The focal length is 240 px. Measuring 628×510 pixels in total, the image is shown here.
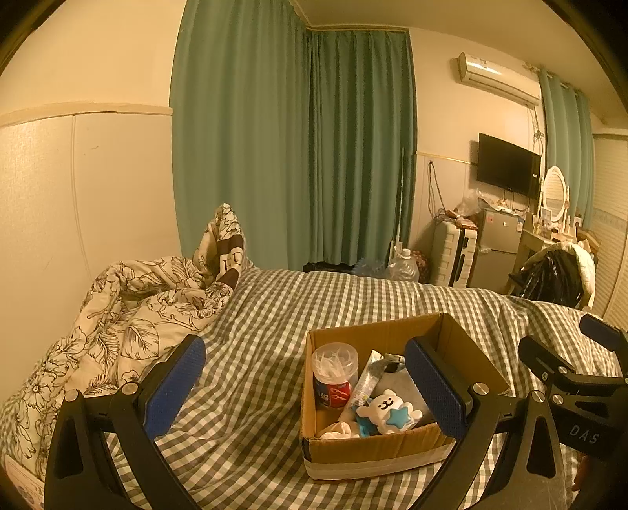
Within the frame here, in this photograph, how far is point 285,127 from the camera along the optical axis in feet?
4.626

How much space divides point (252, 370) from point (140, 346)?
0.194 meters

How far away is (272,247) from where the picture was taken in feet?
4.805

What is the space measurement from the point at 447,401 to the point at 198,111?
0.996 metres

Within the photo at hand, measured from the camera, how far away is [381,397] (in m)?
0.248

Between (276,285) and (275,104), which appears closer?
(276,285)

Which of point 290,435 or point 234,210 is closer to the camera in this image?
point 290,435

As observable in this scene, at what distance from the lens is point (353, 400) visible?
282 mm

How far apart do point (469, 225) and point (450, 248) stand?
0.240 metres

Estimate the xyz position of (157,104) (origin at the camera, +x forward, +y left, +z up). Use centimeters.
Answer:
(47.6, 42.2, 47.0)

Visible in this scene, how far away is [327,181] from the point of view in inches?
82.99

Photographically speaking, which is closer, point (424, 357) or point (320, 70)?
point (424, 357)

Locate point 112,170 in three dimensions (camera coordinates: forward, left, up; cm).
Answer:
(40.4, 45.5, 23.4)

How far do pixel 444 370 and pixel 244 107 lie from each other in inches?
48.32

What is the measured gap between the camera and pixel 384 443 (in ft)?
0.510

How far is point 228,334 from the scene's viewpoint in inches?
16.32

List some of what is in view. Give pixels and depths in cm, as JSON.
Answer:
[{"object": "brown cardboard box", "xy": [377, 447], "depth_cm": 15.8}, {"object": "red label", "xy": [339, 395], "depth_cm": 29.1}, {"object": "checked bedspread", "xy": [255, 353], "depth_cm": 39.6}, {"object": "blue star", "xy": [389, 412], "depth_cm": 22.4}]

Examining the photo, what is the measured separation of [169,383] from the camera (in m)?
0.068
